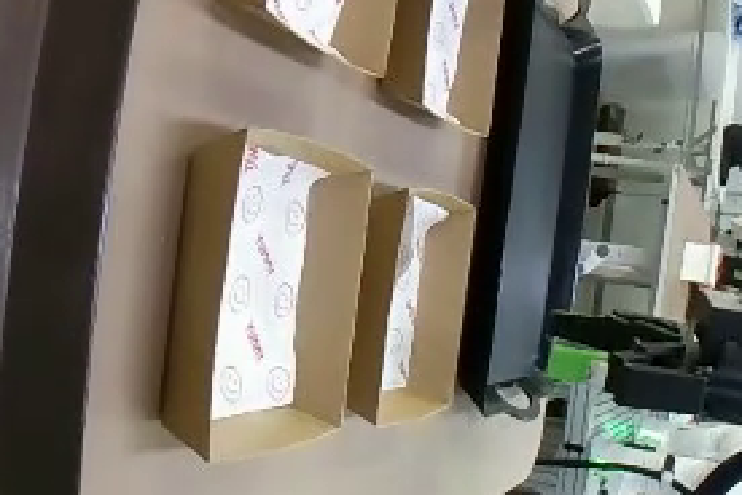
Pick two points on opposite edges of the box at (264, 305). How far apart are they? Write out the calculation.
Actual size ≈ 15.6 cm
Endpoints: (246, 455), (285, 134)
Apparent size = √((285 − 246)² + (455 − 134)²) = 323 px
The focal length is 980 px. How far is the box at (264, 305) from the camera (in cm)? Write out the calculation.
Distance = focal length × actual size ÷ apparent size = 980 × 15.6 ÷ 323 = 47.3 cm
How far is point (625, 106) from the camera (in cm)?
409.3
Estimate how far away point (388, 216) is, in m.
0.586
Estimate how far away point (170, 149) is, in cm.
39.0
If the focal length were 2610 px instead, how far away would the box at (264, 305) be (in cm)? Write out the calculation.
Distance = focal length × actual size ÷ apparent size = 2610 × 15.6 ÷ 323 = 126.1 cm
